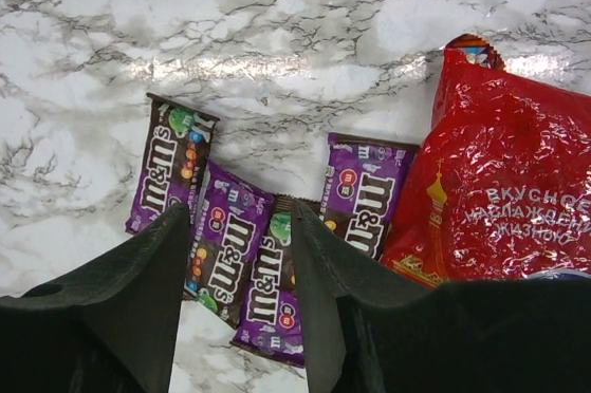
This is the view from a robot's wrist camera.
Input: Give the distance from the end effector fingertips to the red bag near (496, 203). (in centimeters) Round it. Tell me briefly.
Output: Straight-line range from the fingertips to the red bag: 17cm.
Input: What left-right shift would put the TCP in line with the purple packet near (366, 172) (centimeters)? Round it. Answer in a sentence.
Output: The lateral offset of the purple packet near (366, 172) from the gripper fingertips is 8cm right.
